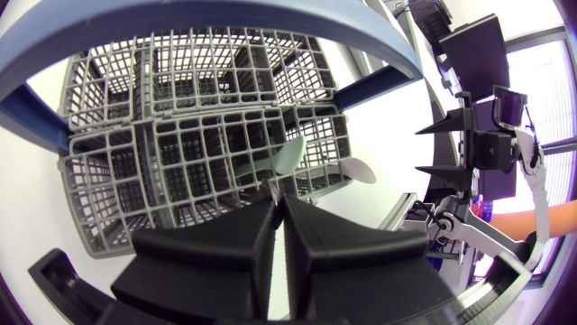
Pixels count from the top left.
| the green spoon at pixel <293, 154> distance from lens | 15 cm |
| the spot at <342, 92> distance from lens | 17 cm |
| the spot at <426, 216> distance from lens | 33 cm |
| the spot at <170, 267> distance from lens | 4 cm |
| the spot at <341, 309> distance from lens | 3 cm |
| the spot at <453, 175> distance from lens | 20 cm |
